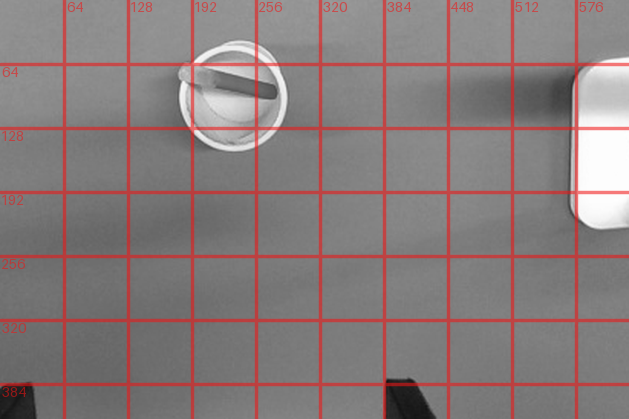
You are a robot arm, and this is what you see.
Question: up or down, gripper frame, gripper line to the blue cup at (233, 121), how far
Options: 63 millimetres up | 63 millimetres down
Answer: 63 millimetres up

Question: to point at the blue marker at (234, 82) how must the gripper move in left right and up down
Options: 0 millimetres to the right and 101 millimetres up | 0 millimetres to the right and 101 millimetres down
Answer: 0 millimetres to the right and 101 millimetres up

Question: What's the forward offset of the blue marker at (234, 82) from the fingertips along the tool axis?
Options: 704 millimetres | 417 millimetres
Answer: 417 millimetres

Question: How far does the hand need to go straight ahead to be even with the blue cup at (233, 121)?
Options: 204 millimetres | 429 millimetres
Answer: 429 millimetres

